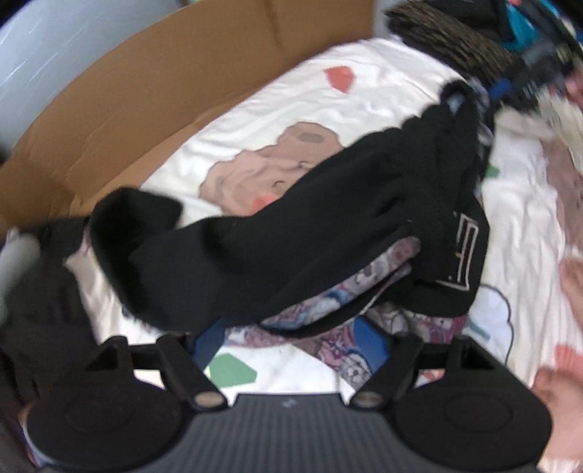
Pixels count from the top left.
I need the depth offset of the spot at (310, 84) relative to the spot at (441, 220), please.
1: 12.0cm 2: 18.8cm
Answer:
2
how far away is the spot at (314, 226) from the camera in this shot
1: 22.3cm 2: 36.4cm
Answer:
1
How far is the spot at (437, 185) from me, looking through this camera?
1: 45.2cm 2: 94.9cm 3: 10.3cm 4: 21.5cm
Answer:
4
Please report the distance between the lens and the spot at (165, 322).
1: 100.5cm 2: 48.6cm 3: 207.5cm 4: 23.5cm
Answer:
4
